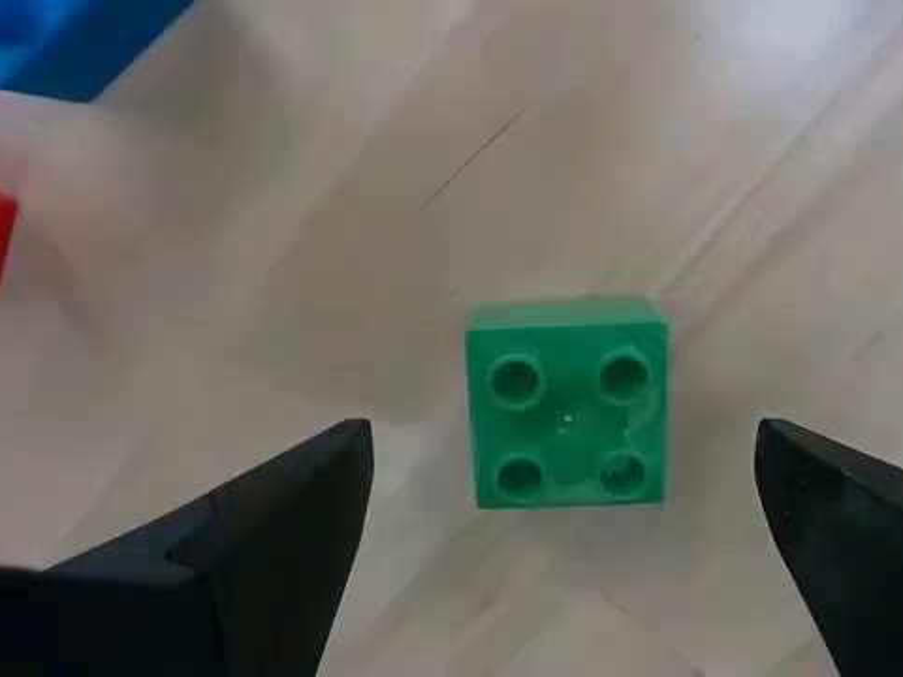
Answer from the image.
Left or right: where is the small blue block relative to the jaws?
I'm going with left.
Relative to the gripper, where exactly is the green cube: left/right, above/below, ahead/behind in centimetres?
Move 0.2cm to the left, 2.2cm up and 1.1cm back.
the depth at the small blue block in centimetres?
8.7cm from the camera.
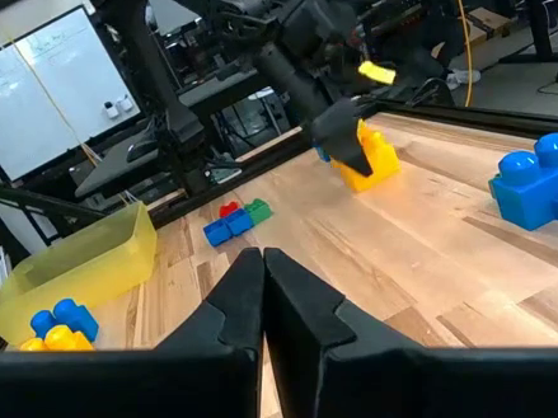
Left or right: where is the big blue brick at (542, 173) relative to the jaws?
I'm going with right.
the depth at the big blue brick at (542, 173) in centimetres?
31.9cm from the camera.
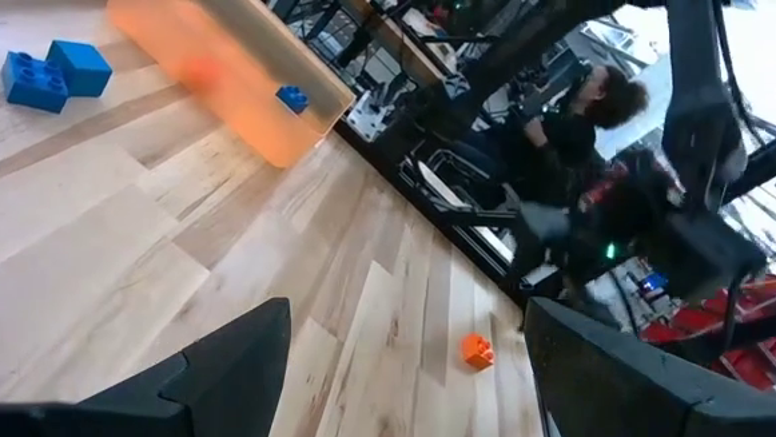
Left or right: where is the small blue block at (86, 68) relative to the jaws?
I'm going with left.
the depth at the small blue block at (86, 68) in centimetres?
32.4cm from the camera.
